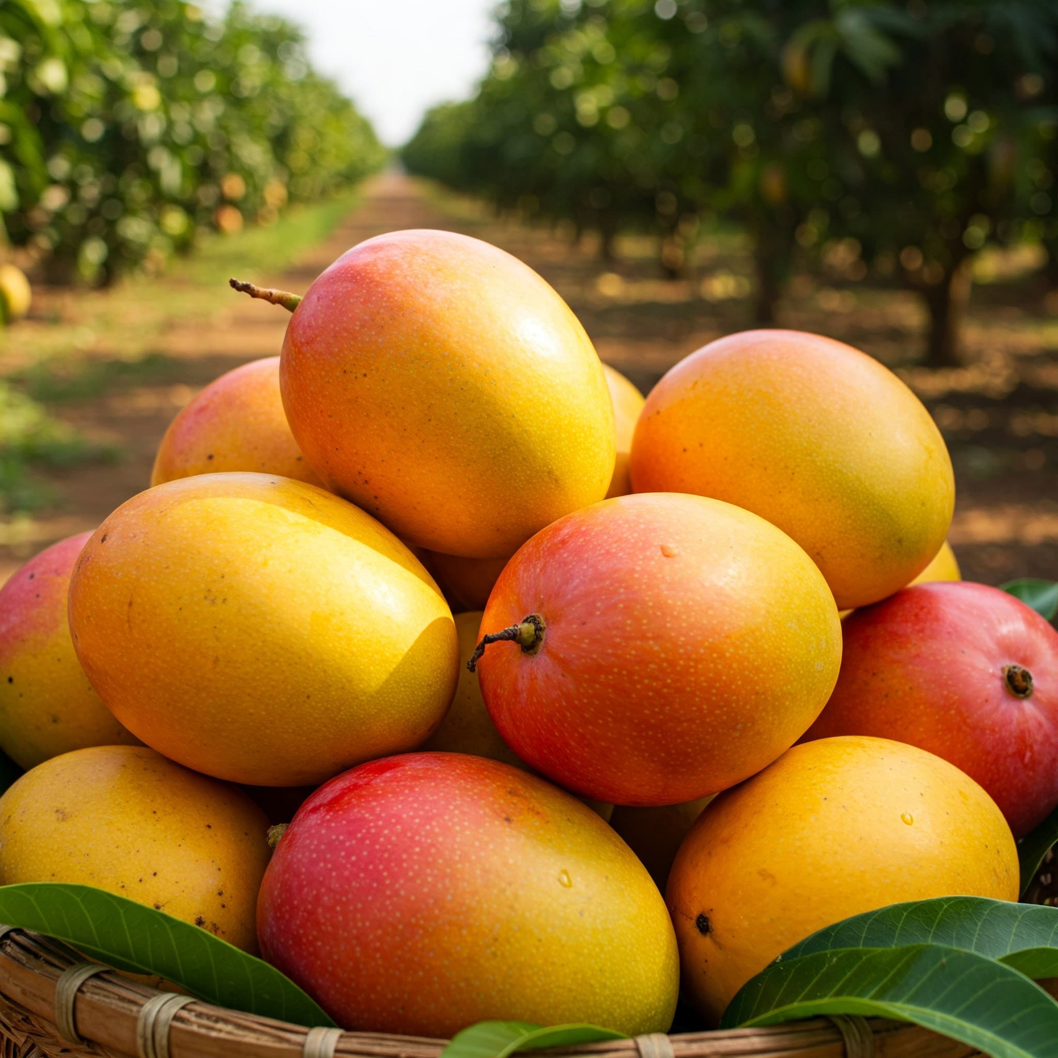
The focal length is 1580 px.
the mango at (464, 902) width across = 77 millimeters
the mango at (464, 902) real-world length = 113 millimeters
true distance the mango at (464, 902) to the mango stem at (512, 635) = 77 millimeters
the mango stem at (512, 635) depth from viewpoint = 456 millimeters
